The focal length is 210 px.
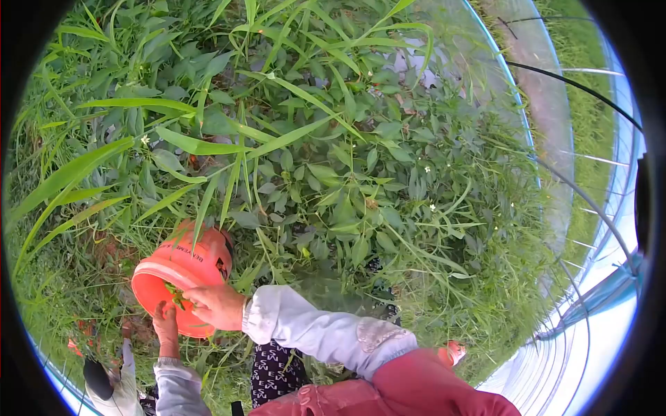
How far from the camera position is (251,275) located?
1.138 feet

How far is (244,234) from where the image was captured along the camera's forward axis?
0.714m

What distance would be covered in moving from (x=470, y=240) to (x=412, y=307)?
0.734m

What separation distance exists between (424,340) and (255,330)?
5.519 ft

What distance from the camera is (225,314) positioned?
0.261 meters

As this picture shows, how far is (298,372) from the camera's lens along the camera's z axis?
39.8cm

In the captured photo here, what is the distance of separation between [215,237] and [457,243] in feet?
3.022

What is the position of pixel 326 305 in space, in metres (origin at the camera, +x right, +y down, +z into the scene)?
(-0.001, 0.258, 0.511)

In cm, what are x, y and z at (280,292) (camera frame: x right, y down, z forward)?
(-7.3, 13.5, 31.0)

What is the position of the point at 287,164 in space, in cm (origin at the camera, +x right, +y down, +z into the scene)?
(-7.4, -7.8, 39.3)

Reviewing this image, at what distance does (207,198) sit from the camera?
0.271m

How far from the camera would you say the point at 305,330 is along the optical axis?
0.268 metres

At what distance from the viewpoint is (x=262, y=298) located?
0.285 metres

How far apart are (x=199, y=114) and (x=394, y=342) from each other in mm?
408

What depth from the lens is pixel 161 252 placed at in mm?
463

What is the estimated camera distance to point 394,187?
40.3cm
